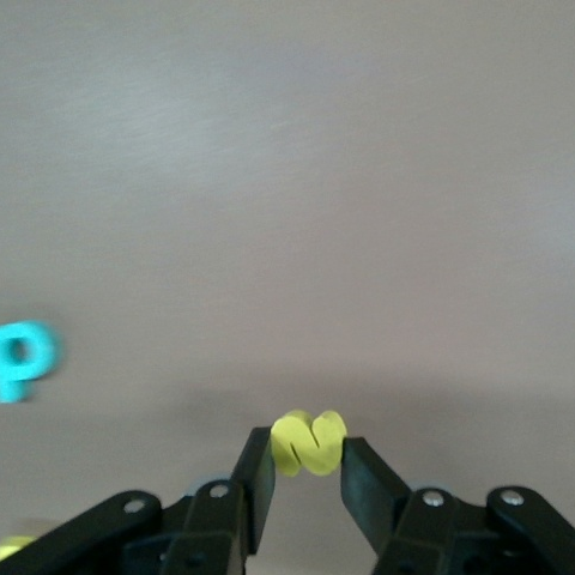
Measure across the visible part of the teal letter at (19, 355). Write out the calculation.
True size: about 3.2 cm
Edges: (13, 324), (27, 396)
Size in the image = sqrt((27 - 13)^2 + (396 - 324)^2) = 73 px
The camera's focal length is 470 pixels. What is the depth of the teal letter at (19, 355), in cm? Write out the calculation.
Depth = focal length * true size / size in the image = 470 * 3.2 / 73 = 20.6 cm
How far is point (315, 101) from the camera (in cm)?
20.1
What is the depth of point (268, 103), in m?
0.200
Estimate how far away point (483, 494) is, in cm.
21.6
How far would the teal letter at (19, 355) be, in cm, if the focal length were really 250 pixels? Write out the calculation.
Depth = focal length * true size / size in the image = 250 * 3.2 / 73 = 11.0 cm
